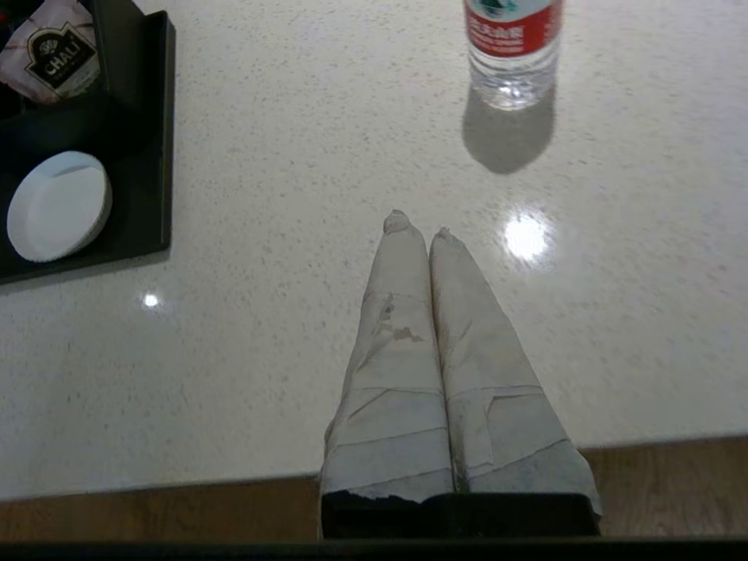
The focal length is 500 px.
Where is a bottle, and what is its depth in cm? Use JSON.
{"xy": [511, 26], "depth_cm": 29.5}
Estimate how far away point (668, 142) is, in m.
0.34
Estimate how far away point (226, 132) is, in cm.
43.3
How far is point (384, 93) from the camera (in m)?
0.41
